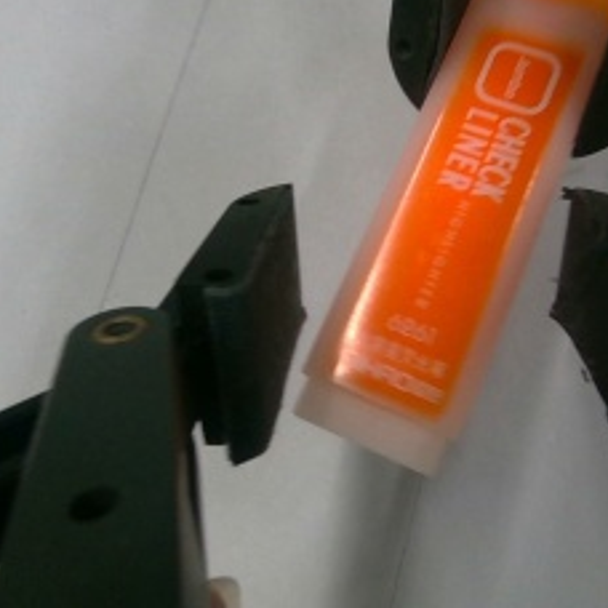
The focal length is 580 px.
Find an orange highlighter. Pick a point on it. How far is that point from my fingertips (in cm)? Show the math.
Where the fingertips would meet: at (417, 263), depth ≈ 10.8 cm
Orange highlighter: at (398, 364), depth ≈ 8.2 cm
Ahead = object depth - fingertip depth = 8.2 - 10.8 = -2.6 cm
Right of the fingertips ≈ -0.4 cm
Down from the fingertips ≈ 1.5 cm
Distance = √(ahead² + right² + down²) = √((-2.6)² + (-0.4)² + 1.5²) = 3.0 cm
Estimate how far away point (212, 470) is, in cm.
14.2
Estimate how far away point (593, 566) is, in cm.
13.0
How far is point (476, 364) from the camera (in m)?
0.084
